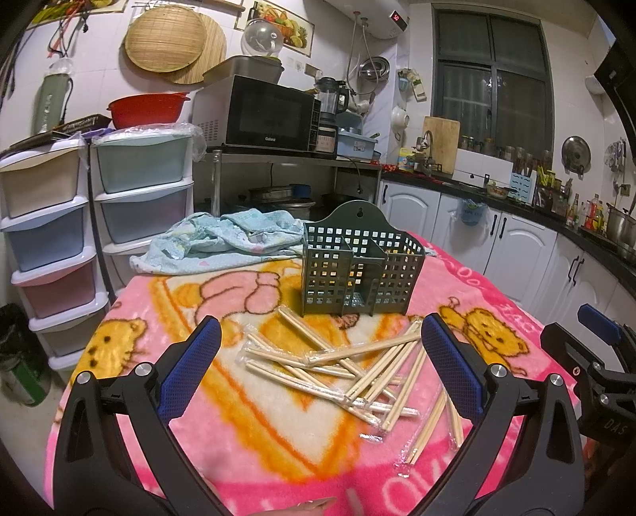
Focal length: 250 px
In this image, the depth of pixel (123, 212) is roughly 559 mm.
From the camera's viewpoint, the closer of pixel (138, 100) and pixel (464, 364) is pixel (464, 364).
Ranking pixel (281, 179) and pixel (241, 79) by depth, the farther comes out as pixel (281, 179).
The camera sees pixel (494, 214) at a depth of 1162 mm.
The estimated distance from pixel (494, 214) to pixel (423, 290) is 1135 mm.
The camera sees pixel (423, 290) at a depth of 457 mm.
